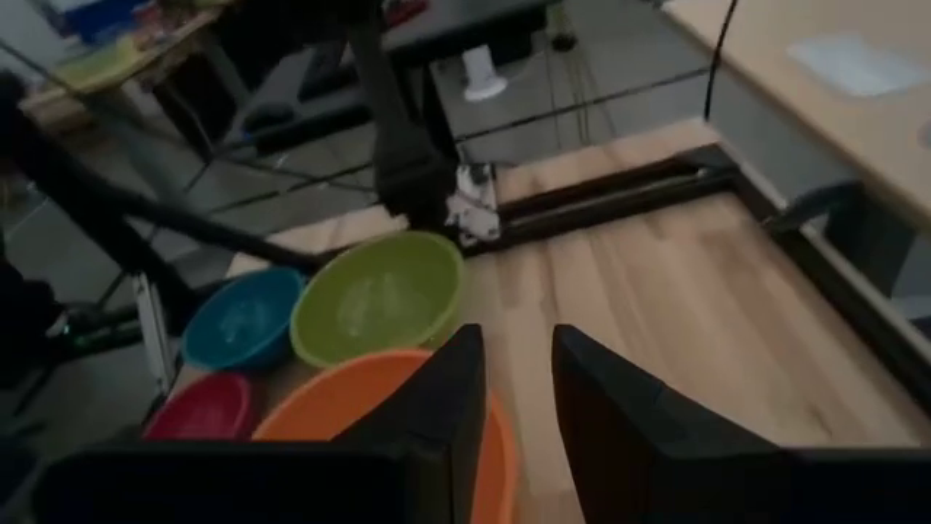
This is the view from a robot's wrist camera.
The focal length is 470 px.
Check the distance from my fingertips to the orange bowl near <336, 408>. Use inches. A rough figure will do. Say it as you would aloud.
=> Thirteen inches.
